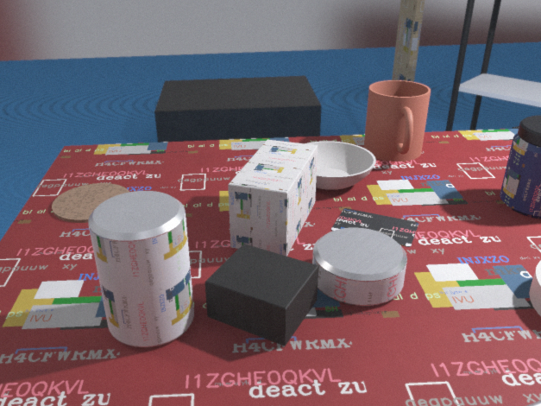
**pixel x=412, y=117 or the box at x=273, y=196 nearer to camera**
box at x=273, y=196

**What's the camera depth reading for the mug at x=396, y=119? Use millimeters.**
719

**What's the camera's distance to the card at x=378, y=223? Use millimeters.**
598

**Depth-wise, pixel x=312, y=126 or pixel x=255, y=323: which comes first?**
pixel x=255, y=323

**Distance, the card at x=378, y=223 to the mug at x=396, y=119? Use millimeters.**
187

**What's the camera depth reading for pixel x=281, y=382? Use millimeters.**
396

